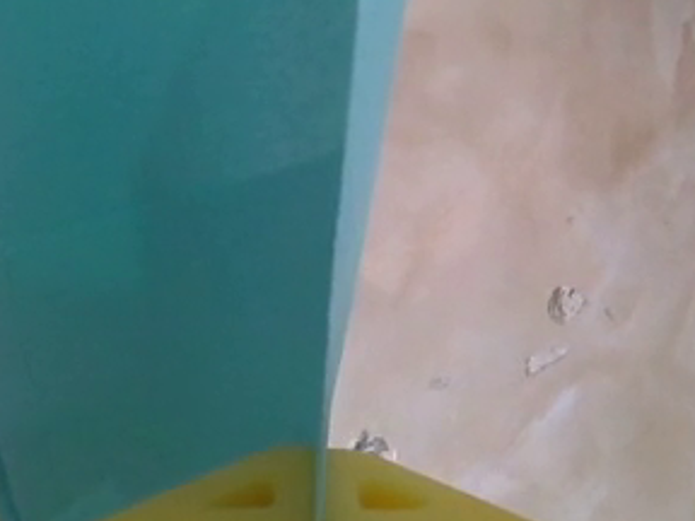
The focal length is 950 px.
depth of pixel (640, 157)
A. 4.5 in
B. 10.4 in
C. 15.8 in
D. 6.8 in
D
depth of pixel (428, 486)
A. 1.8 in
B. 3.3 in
B
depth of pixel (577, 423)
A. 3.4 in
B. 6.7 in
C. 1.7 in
B
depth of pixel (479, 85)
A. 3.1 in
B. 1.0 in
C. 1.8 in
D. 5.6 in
D
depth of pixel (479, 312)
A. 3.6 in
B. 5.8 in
B
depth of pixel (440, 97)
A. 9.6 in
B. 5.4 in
B
